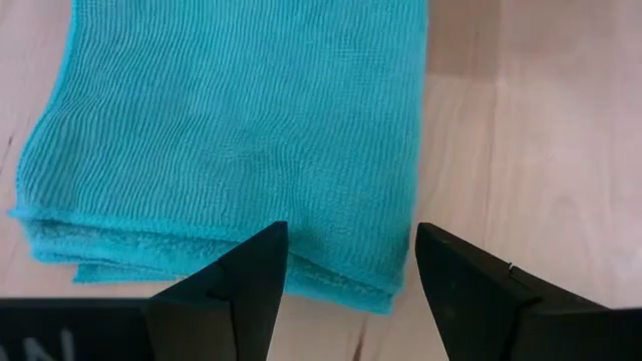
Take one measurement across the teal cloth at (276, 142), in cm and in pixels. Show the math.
Physical span ~ 14.9 cm
Edge pixels: (40, 119), (417, 157)
Apparent span = sqrt((417 - 40)**2 + (157 - 119)**2) = 379 px
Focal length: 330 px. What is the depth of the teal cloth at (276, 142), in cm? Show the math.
Distance from the camera = focal length * physical span / apparent span = 330 * 14.9 / 379 = 13.0 cm
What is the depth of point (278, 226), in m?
0.101
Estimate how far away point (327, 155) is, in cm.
12.2
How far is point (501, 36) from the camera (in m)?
0.145
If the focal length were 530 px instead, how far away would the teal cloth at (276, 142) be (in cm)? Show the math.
Distance from the camera = focal length * physical span / apparent span = 530 * 14.9 / 379 = 20.8 cm
